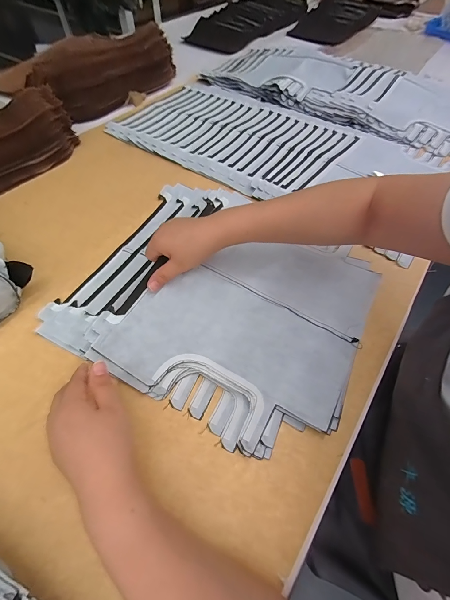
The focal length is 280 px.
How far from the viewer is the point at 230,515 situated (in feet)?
0.896

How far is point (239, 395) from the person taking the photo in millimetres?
335

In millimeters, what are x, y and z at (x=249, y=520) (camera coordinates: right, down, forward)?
(23, 211, 270)

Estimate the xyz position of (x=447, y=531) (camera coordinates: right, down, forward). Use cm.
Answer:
(14.8, 15.5, 18.8)

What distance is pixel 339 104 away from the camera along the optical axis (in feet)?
2.357

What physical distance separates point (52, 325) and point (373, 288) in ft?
1.509

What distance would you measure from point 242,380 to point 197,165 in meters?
0.468

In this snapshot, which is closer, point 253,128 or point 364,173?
point 364,173

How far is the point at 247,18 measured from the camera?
1082 millimetres

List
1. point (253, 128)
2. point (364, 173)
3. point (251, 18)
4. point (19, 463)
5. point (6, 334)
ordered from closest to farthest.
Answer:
point (19, 463)
point (6, 334)
point (364, 173)
point (253, 128)
point (251, 18)

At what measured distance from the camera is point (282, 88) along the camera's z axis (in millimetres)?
767

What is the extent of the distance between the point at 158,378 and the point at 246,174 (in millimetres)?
443

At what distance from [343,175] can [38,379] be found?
2.072 ft

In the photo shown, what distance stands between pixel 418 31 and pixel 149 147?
134.6cm

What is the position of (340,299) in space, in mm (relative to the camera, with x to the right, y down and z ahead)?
(166, -1, 405)

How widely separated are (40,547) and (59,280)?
1.046 feet

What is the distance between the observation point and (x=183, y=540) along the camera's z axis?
226 millimetres

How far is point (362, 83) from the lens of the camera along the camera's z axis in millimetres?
735

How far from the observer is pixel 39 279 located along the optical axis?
430 mm

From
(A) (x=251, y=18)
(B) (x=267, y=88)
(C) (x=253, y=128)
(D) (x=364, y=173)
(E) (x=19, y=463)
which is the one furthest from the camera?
(A) (x=251, y=18)

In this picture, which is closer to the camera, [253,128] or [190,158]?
[190,158]

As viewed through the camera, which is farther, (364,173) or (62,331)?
(364,173)

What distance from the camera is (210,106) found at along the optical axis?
2.547 ft
